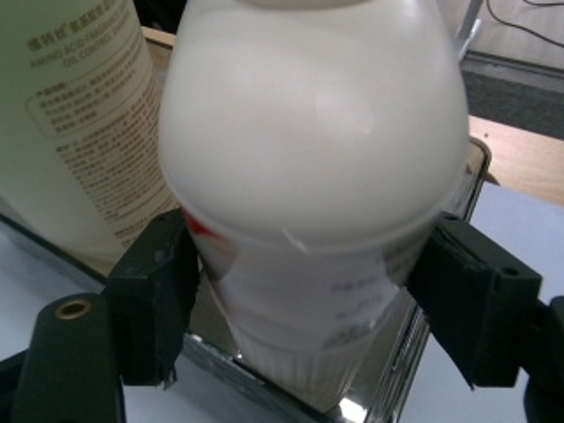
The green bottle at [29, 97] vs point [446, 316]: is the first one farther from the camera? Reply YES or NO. YES
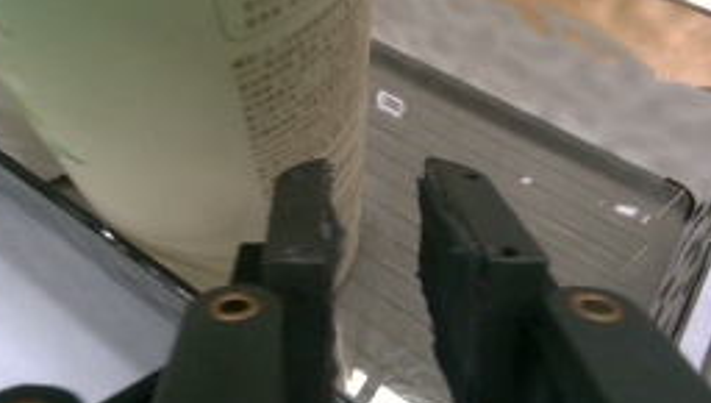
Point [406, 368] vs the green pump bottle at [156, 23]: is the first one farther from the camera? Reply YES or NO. YES
